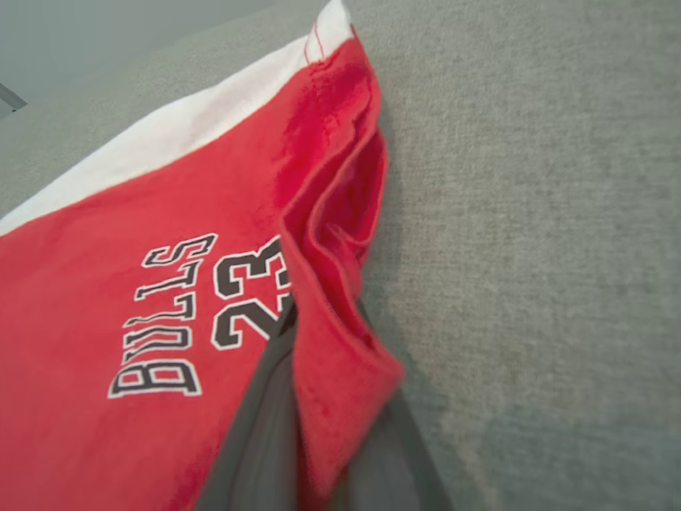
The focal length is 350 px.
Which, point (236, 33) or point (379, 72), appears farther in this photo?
point (236, 33)

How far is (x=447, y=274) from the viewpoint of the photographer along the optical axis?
0.094 metres

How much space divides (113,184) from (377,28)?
13.7 cm

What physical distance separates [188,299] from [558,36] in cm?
14.8

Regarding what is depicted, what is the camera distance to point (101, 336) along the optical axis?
0.109 m

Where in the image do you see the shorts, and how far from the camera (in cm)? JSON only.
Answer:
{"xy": [69, 320], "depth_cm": 11.6}

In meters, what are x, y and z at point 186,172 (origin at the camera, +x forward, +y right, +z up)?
(0.132, -0.060, 0.032)

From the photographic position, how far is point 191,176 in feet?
0.427

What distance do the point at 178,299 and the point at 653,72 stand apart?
0.505ft

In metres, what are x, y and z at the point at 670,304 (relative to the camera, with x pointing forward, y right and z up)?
(0.076, 0.069, -0.010)

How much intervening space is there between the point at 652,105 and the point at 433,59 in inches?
2.73

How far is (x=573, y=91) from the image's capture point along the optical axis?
0.348ft

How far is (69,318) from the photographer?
0.117 metres

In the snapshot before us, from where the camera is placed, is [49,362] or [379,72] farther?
[379,72]

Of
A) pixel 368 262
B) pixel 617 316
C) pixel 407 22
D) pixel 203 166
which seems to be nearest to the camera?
pixel 617 316

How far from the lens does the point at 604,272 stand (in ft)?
0.272

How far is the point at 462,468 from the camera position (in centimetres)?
7.6

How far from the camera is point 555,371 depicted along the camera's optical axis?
78mm
